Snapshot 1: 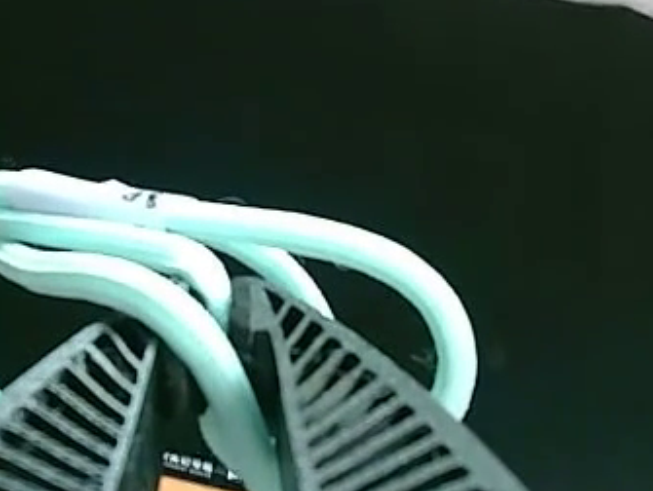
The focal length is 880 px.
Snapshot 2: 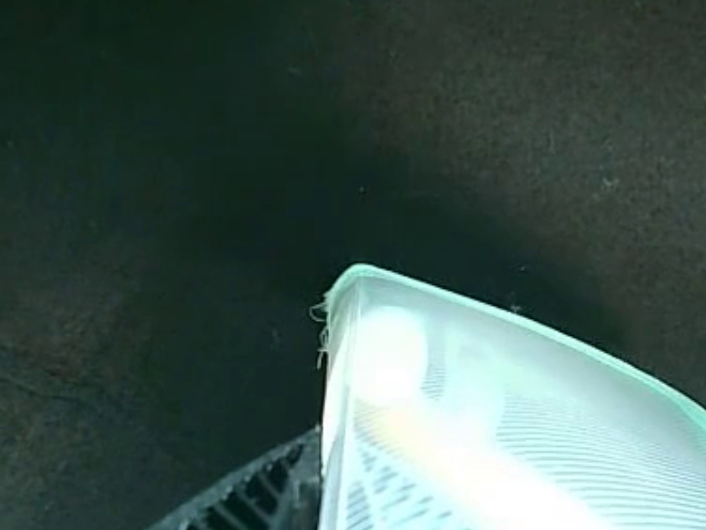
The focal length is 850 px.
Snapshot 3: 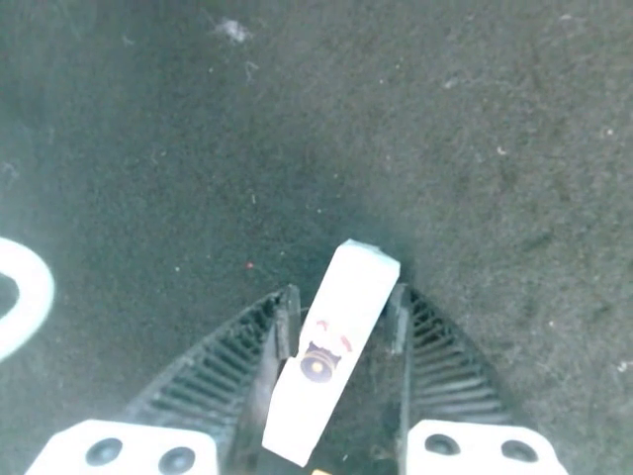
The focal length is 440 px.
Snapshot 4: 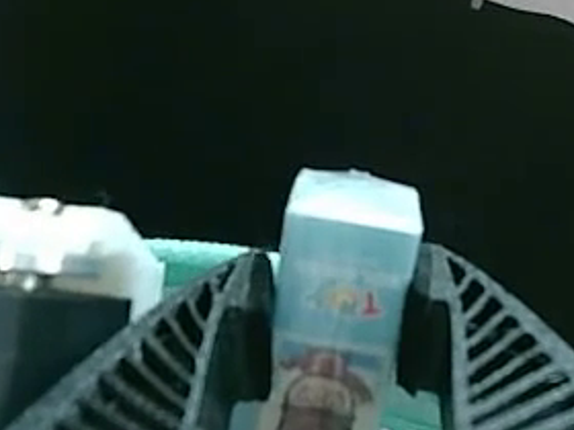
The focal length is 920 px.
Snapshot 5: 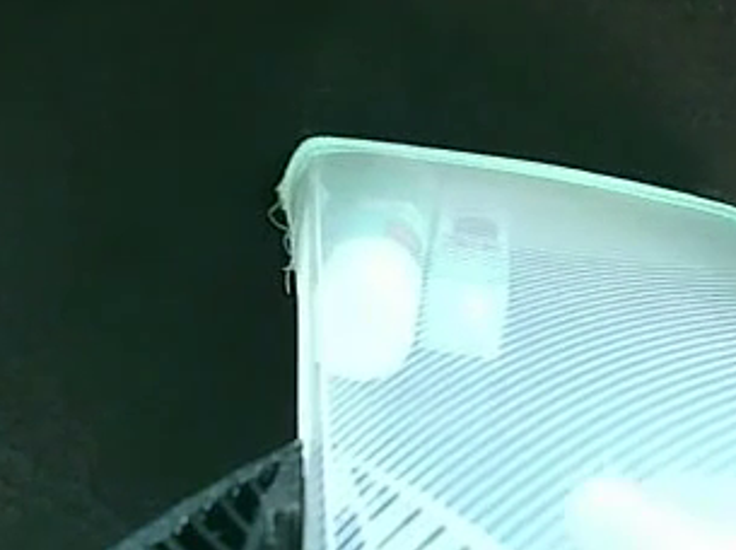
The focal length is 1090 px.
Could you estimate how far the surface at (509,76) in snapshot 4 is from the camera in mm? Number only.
389

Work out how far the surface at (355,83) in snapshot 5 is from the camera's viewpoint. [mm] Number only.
249

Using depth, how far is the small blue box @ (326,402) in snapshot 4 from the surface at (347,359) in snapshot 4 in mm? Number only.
7

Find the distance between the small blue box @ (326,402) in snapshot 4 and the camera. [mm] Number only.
133

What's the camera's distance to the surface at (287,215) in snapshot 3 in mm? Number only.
133

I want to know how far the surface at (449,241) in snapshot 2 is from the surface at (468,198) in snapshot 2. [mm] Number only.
11

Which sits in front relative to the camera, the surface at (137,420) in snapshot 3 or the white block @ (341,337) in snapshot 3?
surface at (137,420) in snapshot 3

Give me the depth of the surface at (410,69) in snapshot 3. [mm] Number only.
119

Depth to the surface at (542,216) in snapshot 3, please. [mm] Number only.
120

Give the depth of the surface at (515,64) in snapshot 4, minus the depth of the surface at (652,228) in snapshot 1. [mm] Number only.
-80

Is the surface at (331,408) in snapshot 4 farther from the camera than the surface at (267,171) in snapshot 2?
No

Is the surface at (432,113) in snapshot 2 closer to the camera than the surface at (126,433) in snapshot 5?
Yes

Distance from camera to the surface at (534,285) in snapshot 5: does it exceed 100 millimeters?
Yes

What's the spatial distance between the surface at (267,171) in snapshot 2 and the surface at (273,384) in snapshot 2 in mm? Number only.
51

